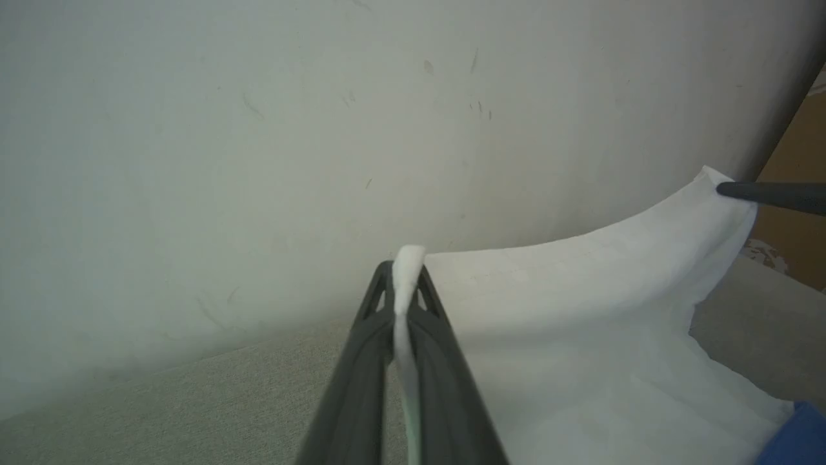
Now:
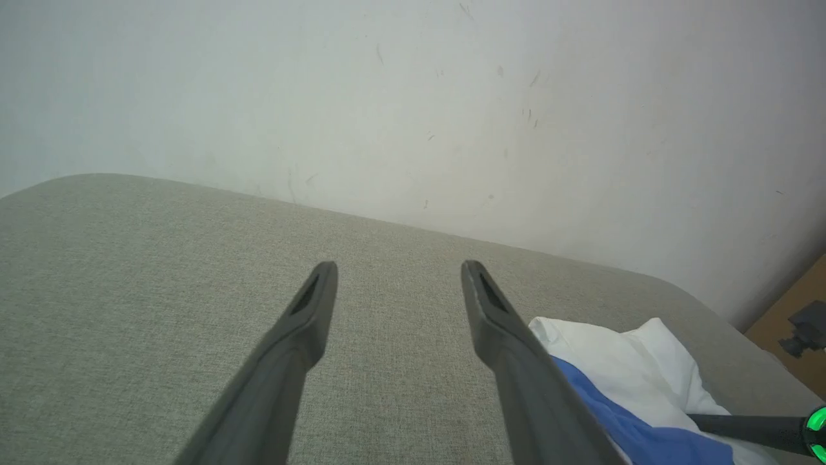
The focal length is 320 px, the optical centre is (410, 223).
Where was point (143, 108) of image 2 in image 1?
out of view
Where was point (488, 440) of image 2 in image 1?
out of view
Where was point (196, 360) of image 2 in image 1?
out of view
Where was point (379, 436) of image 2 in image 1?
out of view
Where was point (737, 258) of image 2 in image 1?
[737, 179]
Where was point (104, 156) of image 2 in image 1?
out of view
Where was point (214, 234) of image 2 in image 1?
out of view
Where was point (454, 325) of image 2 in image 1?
out of view
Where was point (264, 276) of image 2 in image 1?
out of view
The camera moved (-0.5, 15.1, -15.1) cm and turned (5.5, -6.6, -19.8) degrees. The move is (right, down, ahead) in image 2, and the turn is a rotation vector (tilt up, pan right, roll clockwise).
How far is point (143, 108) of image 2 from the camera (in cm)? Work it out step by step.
Same point in image 1: out of view, so can't triangulate
Depth ≈ 48.8 cm
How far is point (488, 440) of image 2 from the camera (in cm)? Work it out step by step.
Same point in image 1: out of view, so can't triangulate
Depth ≈ 21.2 cm
